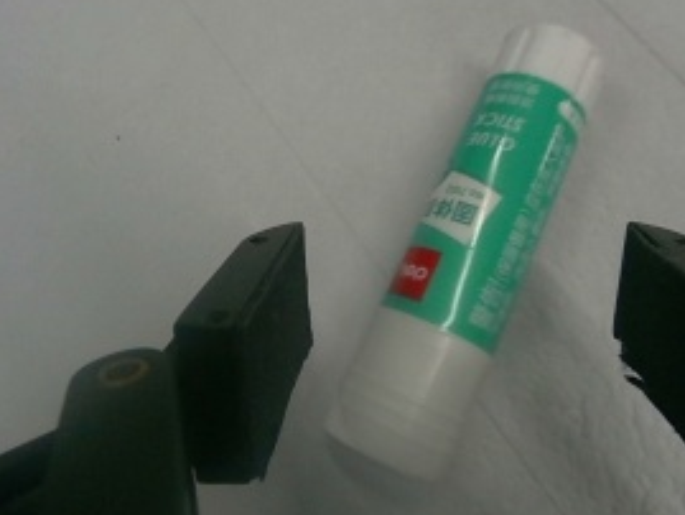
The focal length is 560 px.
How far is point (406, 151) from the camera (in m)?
0.140
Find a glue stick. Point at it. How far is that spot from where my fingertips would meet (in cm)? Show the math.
Where the fingertips would meet: at (458, 263), depth ≈ 11.2 cm
Glue stick: at (474, 253), depth ≈ 10.7 cm
Ahead = object depth - fingertip depth = 10.7 - 11.2 = -0.5 cm
Right of the fingertips ≈ 0.3 cm
Down from the fingertips ≈ -0.2 cm
Total distance = √(ahead² + right² + down²) = √((-0.5)² + 0.3² + (-0.2)²) = 0.6 cm
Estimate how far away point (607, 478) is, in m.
0.117
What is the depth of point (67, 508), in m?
0.046
